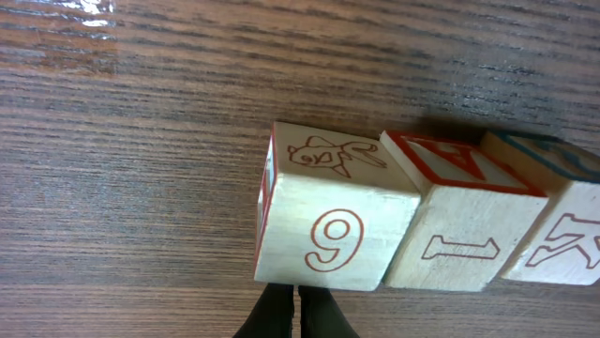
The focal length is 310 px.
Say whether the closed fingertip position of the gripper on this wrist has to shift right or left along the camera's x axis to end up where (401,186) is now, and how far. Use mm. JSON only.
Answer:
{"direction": "right", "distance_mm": 22}

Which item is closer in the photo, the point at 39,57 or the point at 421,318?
the point at 39,57

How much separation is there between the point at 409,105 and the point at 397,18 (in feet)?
0.074

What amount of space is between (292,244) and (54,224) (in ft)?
0.259

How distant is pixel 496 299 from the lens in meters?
0.130

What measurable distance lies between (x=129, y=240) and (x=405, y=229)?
0.280ft

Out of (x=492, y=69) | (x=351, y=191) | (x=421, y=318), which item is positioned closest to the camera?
(x=351, y=191)

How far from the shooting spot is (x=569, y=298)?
0.441 feet

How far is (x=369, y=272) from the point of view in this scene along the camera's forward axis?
0.071 meters

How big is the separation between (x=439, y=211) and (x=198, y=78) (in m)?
0.064

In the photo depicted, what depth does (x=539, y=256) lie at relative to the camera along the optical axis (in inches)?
2.90

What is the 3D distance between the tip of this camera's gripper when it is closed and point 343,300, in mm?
38

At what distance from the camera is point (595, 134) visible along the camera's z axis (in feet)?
0.305

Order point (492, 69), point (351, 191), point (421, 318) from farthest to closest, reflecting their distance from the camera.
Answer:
point (421, 318), point (492, 69), point (351, 191)

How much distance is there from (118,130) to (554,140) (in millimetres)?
125

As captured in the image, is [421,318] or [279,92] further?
[421,318]

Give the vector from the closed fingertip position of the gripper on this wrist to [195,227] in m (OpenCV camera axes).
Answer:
(-0.033, -0.016, 0.003)

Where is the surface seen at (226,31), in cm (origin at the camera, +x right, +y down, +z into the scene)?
(-1.7, -3.2, 7.1)

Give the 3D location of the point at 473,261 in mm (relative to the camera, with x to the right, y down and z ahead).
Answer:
(42, 22, 72)

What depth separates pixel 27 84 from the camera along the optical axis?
0.073 m

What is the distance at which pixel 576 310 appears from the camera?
0.458 ft

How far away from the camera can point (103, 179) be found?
8.7 cm

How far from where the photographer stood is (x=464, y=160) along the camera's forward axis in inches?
3.00

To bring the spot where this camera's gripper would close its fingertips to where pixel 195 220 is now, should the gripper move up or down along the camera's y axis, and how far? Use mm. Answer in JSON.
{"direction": "up", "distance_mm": 18}

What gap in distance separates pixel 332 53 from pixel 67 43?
6.2 cm

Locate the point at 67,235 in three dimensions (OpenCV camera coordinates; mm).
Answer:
(-73, 21, 95)
